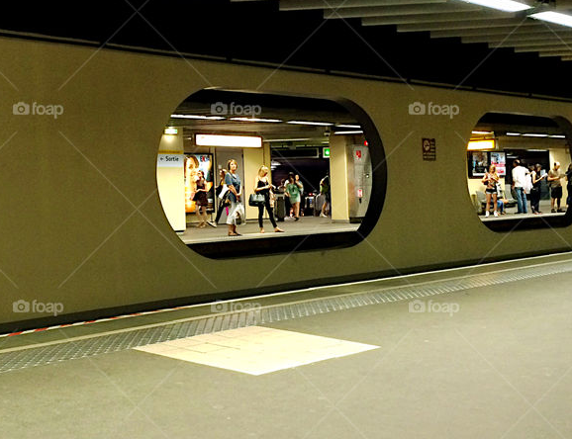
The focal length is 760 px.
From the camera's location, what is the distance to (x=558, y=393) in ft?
16.2

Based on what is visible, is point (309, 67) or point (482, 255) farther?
point (482, 255)

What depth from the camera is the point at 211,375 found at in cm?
536

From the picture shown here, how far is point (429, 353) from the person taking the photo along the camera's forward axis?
19.9 feet

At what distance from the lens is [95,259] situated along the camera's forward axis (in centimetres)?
749

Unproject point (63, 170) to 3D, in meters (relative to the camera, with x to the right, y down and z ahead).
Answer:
(-2.17, -0.48, 7.22)

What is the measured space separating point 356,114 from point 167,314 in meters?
4.42

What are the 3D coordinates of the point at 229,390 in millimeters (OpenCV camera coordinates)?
(-377, 1114, 4996)

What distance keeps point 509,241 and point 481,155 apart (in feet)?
53.0

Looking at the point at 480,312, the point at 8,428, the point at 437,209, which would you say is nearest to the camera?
the point at 8,428

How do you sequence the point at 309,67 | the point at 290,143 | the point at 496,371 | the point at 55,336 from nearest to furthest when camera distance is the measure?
the point at 496,371 < the point at 55,336 < the point at 309,67 < the point at 290,143

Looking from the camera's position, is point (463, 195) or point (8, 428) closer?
point (8, 428)

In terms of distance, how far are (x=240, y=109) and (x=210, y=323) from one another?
29.8 feet

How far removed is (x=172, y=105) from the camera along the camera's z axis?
322 inches

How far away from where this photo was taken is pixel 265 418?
438 centimetres

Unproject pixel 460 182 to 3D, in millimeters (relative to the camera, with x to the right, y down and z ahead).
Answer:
(2686, -585, 11979)

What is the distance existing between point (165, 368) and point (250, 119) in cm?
1364

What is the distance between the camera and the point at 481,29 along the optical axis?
1063cm

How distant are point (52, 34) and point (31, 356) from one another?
3.11 m

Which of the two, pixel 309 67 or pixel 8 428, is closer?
pixel 8 428

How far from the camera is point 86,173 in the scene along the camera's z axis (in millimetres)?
7397

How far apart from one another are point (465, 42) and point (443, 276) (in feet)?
11.8

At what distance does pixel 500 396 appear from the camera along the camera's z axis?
15.9ft
